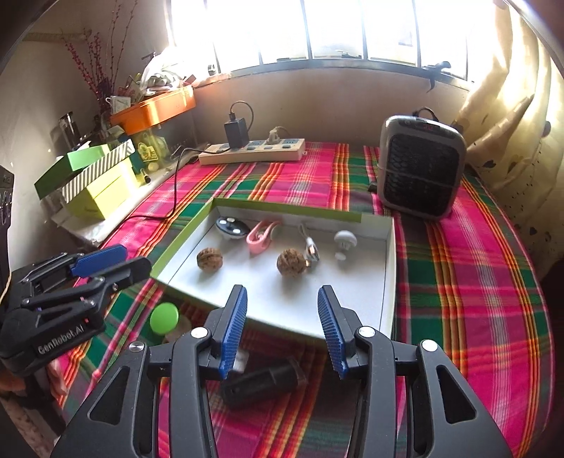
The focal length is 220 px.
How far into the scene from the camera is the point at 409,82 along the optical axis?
1.141 feet

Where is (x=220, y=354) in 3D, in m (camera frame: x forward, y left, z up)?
(0.071, 0.023, -0.044)

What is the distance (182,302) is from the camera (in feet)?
0.707

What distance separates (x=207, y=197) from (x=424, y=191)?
34.4 cm

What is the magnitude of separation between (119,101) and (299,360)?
73.4 centimetres

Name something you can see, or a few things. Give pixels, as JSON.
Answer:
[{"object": "window", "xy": [317, 28]}]

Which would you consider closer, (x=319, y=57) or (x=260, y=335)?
(x=260, y=335)

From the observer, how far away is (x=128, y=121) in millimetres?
442

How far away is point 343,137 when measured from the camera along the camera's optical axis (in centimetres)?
50.7

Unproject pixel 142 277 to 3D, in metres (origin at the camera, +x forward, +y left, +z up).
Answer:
(0.138, 0.104, -0.031)

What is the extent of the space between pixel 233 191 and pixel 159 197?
6.94 inches

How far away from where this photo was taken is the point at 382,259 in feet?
0.722

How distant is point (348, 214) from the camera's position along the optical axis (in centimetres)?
23.5

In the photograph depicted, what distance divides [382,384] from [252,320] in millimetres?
124

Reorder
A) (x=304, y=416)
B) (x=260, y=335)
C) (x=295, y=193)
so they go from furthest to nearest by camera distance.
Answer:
(x=295, y=193)
(x=260, y=335)
(x=304, y=416)

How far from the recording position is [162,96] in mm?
415

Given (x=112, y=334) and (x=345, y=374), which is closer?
(x=345, y=374)

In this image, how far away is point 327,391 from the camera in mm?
138
